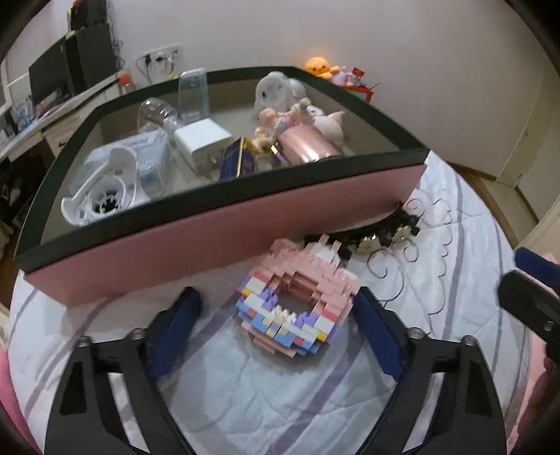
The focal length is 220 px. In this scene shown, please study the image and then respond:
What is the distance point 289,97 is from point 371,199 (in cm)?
15.3

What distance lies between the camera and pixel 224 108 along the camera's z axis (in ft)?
0.807

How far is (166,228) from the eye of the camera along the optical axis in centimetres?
8.2

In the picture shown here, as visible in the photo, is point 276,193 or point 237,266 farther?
point 237,266

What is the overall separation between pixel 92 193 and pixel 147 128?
0.403 feet

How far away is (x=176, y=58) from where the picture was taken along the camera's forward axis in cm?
83.5

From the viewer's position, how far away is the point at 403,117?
1211mm

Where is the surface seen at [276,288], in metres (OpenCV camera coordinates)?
(0.001, 0.027, 0.098)

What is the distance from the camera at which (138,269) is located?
9.4 centimetres

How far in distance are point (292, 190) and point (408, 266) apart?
0.324 ft

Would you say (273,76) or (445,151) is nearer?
(273,76)

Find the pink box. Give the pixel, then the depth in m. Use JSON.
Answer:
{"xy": [224, 228], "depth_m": 0.096}

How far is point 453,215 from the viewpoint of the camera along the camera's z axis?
155mm

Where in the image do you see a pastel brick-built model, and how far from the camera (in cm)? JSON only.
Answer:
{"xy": [298, 298], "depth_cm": 10.9}

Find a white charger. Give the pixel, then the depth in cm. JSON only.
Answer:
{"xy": [203, 144], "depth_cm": 15.4}

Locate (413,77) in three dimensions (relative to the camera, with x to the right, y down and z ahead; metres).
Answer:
(0.935, -1.030, 0.947)

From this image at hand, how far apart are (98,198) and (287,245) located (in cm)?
11.9

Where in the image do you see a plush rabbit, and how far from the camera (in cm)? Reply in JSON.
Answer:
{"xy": [273, 91], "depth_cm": 20.3}

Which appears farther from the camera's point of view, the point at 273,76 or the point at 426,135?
the point at 426,135

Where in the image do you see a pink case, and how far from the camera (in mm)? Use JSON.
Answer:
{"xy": [308, 147], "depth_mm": 126}

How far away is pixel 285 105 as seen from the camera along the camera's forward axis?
206 mm

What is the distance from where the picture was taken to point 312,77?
21.3cm
